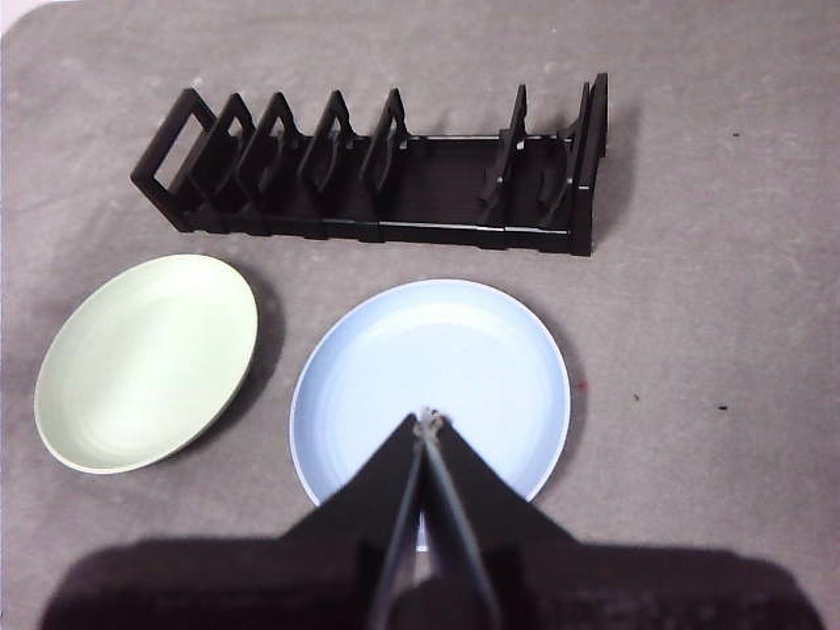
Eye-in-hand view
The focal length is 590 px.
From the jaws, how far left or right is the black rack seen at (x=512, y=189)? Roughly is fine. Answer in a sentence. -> My estimate is 0.07 m right.
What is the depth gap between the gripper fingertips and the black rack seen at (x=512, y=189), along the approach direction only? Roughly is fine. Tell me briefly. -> Roughly 0.40 m ahead of the tips.
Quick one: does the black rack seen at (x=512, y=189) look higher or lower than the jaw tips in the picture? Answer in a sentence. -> The black rack seen at (x=512, y=189) is higher in the picture.
